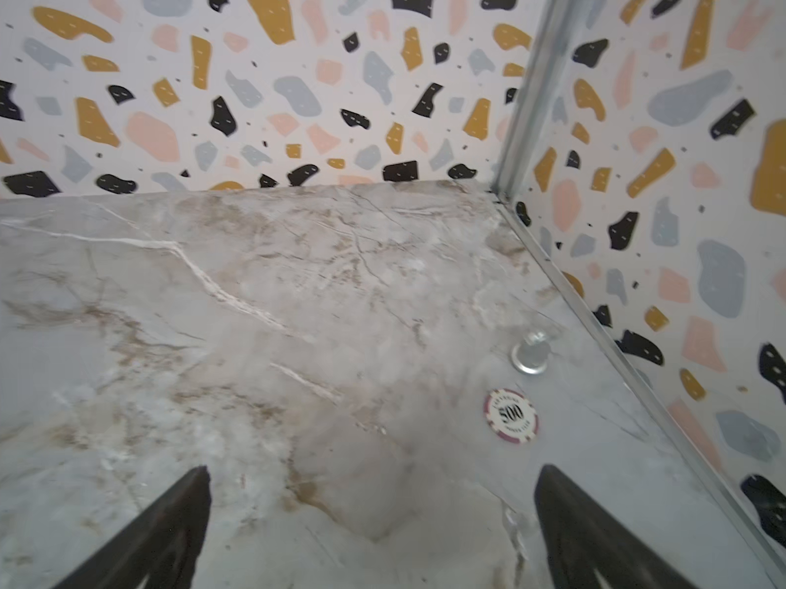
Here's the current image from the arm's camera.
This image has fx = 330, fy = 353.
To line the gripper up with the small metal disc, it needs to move twelve centimetres right.
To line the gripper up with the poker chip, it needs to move ten centimetres right.
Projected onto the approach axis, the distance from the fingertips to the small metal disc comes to fifteen centimetres.
